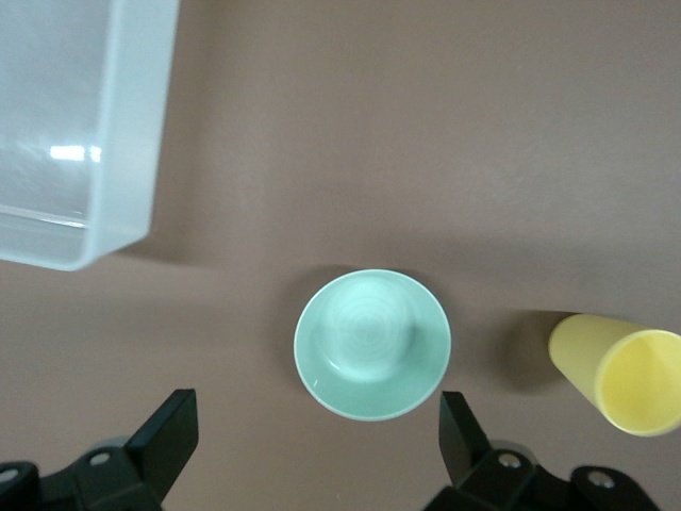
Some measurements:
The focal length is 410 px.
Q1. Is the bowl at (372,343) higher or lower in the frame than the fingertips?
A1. Higher

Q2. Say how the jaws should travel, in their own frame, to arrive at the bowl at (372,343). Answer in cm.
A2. 4 cm to the right, 3 cm down, 19 cm forward

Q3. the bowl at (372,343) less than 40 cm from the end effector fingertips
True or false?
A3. True

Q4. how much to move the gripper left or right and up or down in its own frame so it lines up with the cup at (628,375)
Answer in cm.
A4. 24 cm to the right, 5 cm down

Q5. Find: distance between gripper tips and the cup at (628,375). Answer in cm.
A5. 30 cm

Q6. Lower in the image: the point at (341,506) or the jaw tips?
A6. The point at (341,506)

